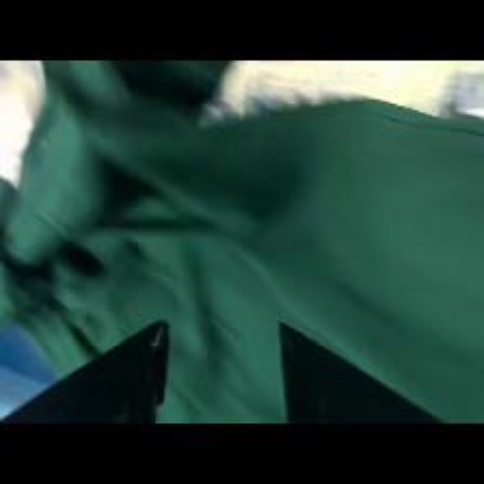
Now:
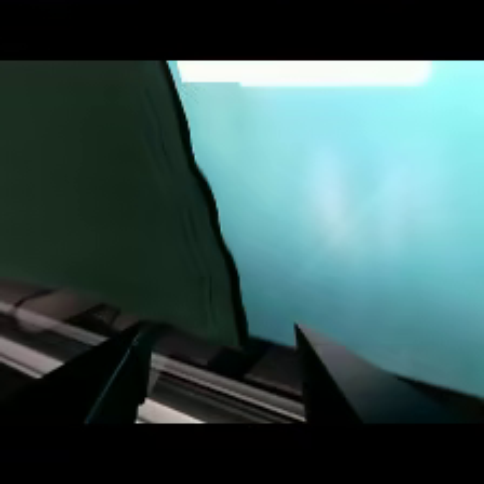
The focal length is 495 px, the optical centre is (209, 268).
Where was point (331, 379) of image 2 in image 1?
on the gripper
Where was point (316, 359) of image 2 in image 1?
on the gripper
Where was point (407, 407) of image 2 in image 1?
on the gripper
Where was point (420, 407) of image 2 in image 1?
on the gripper
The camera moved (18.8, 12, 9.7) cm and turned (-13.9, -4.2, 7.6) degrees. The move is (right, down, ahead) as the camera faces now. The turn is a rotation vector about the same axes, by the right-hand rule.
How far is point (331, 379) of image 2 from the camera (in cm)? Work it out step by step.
Match in image 1: it moves with the camera, so can't triangulate
Estimated depth ≈ 15.7 cm
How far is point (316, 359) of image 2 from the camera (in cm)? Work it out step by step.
Match in image 1: it moves with the camera, so can't triangulate
Estimated depth ≈ 17.2 cm
